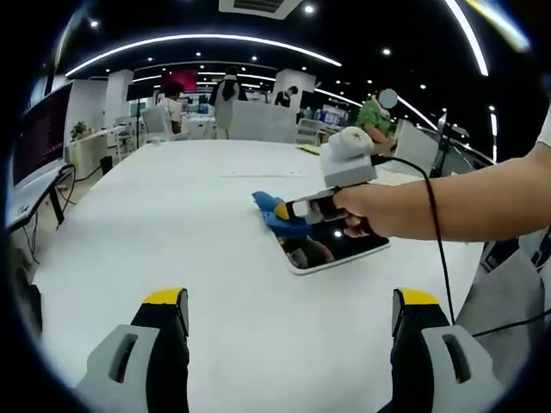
camera range to the spot at pixel (x=222, y=120) (inches): 77.3
the spot at pixel (x=179, y=334) depth (from camera) (inches): 2.4
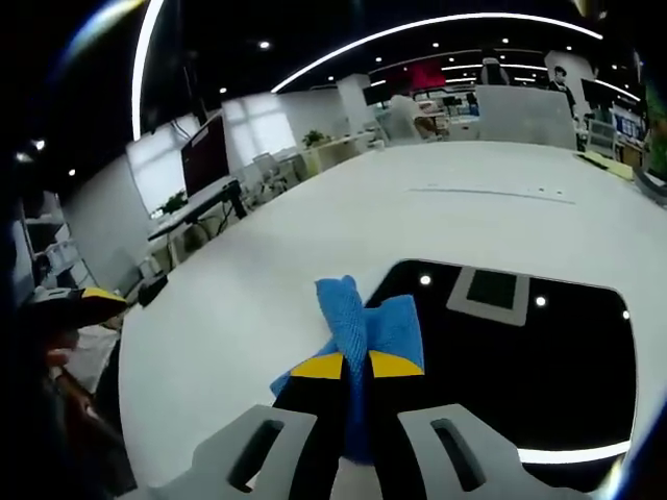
camera range to the spot at pixel (x=354, y=109) (inches): 183.0
the spot at pixel (x=405, y=170) depth (from camera) (inches): 19.4
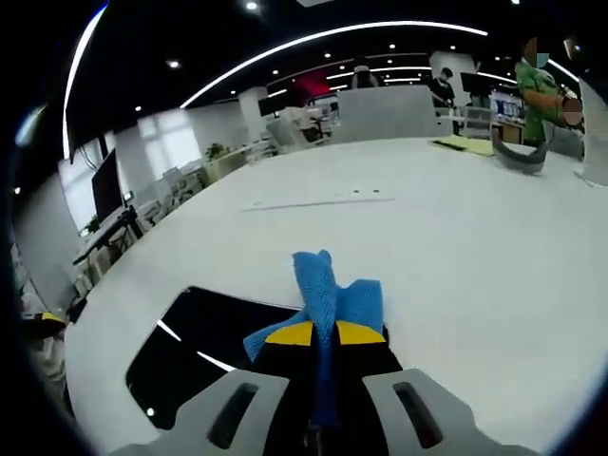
camera range to the spot at pixel (x=262, y=328) (inches): 5.5
the spot at pixel (x=342, y=120) depth (from camera) (inches): 31.8
